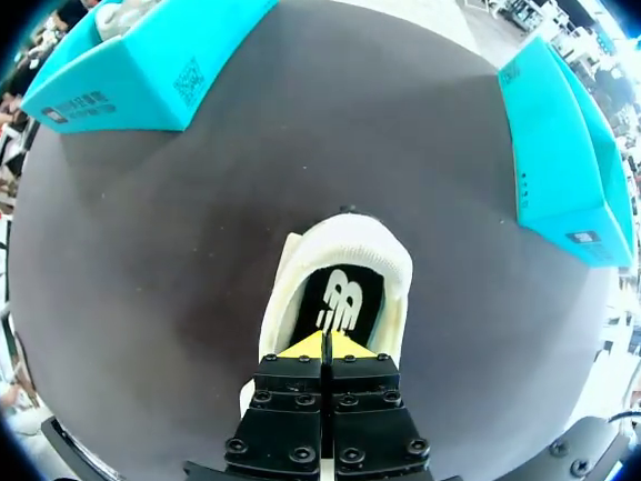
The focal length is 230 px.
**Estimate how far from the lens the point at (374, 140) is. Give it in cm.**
21.6

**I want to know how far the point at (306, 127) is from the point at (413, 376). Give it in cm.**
27.5

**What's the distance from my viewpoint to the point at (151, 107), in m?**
0.152

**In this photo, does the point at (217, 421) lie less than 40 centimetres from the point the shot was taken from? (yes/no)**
yes

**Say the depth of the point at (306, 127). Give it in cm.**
21.2

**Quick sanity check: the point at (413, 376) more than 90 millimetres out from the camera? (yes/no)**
yes

